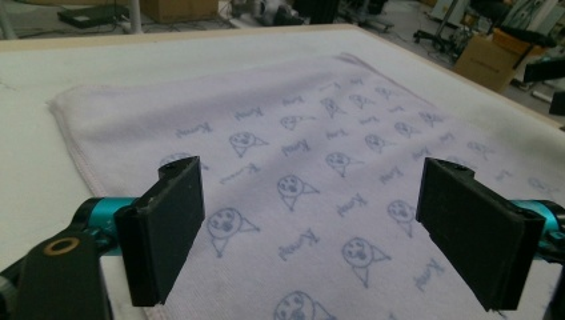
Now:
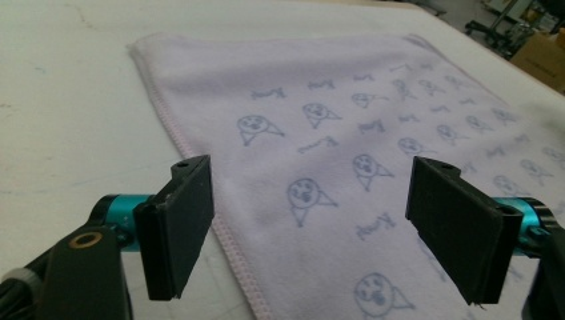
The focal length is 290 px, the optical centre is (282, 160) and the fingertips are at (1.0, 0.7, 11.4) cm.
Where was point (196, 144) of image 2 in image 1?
[114, 191]
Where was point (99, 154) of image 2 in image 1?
[5, 216]
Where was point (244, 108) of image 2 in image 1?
[168, 148]
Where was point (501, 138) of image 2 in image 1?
[427, 139]
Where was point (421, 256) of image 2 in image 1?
[345, 267]
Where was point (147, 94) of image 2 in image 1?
[66, 147]
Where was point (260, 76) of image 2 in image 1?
[186, 114]
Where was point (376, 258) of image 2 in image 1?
[298, 275]
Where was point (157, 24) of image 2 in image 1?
[81, 77]
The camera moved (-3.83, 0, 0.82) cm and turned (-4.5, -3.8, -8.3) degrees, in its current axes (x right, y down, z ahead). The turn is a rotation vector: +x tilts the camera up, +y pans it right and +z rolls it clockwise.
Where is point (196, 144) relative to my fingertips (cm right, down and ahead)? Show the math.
In image 1: (114, 191)
Lens distortion: small
Corrected for the turn = (114, 191) rotated by (4.5, 3.8, 8.3) degrees = (138, 145)
Shift in x = 138 - 196 = -58 px
Pixels from centre = 138 - 282 = -144 px
Depth = (focal length * move right - pixels from centre * move ahead) / shift = (290 * (-3.83) - (-144) * 0.82) / (-58) = (-1110.7 - (-118.08)) / (-58) = -992.62 / (-58) = 17.1 cm
Right of the camera = (x - centre x) * depth / focal length = (196 - 282) * 17.1 / 290 = -5.1 cm
Down from the camera = (y - centre y) * depth / focal length = (144 - 160) * 17.1 / 290 = -0.9 cm
From the fingertips = (right, down, depth) - fingertips = (-5.1, -0.9, 17.1) - (1.0, 0.7, 11.4) = (-6.1, -1.6, 5.7) cm
Between the fingers? no
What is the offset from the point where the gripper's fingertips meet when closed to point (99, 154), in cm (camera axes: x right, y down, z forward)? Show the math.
In image 1: (5, 216)
Lens distortion: small
Corrected for the turn = (5, 216) rotated by (4.5, 3.8, 8.3) degrees = (38, 154)
Shift in x = 38 - 99 = -61 px
Pixels from centre = 38 - 282 = -244 px
Depth = (focal length * move right - pixels from centre * move ahead) / shift = (290 * (-3.83) - (-244) * 0.82) / (-61) = (-1110.7 - (-200.08)) / (-61) = -910.62 / (-61) = 14.9 cm
Right of the camera = (x - centre x) * depth / focal length = (99 - 282) * 14.9 / 290 = -9.4 cm
Down from the camera = (y - centre y) * depth / focal length = (154 - 160) * 14.9 / 290 = -0.3 cm
From the fingertips = (right, down, depth) - fingertips = (-9.4, -0.3, 14.9) - (1.0, 0.7, 11.4) = (-10.4, -1.0, 3.5) cm
Between the fingers? no
